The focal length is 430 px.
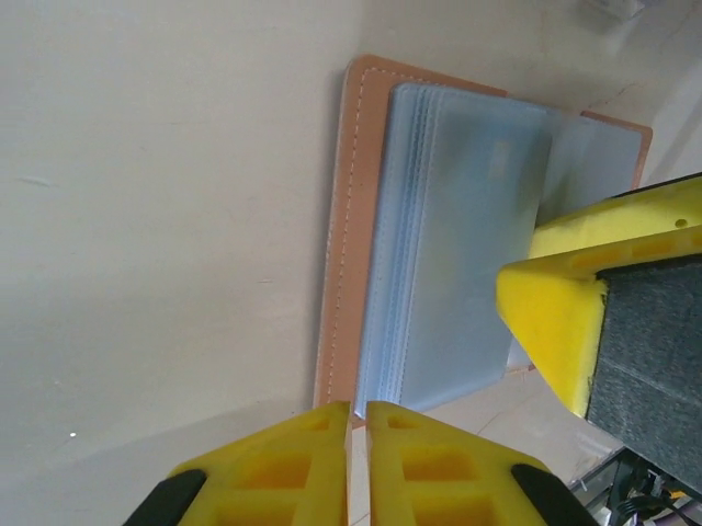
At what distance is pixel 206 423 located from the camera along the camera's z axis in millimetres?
108

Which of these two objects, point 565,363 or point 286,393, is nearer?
point 565,363

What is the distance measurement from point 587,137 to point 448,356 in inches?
3.86

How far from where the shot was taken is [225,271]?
0.10 metres

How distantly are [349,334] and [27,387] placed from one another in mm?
72

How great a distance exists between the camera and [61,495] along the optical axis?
9.3 cm

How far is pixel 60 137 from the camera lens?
0.07 metres

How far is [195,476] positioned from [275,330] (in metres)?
0.05

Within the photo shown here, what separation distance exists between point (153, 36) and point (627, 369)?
115 mm

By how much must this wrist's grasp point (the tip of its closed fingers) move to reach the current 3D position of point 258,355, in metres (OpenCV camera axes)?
(-0.026, -0.011, 0.018)

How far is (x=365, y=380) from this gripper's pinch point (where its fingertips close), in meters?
0.03

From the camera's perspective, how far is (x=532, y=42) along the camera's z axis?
13.6cm

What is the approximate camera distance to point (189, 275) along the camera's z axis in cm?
9.5

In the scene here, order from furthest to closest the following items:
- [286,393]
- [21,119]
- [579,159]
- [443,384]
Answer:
[579,159], [443,384], [286,393], [21,119]

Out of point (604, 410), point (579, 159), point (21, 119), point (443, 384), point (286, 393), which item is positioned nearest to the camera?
point (21, 119)

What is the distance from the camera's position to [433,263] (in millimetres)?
122

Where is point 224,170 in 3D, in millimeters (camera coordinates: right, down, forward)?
(-28, -20, 93)

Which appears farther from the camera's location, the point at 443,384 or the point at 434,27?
the point at 443,384

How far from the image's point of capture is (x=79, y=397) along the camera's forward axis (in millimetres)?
89

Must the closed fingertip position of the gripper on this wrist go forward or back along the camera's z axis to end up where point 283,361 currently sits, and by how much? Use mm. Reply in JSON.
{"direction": "forward", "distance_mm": 22}

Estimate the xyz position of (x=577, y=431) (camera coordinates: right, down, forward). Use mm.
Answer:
(130, 97, 246)

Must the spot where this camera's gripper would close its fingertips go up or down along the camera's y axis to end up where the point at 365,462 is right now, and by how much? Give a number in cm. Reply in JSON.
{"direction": "down", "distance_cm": 3.5}

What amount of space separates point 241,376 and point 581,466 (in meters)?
0.25

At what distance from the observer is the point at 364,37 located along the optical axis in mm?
103

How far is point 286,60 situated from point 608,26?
0.429 ft

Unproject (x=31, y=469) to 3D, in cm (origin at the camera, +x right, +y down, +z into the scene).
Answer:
(-6.6, 4.3, 8.8)
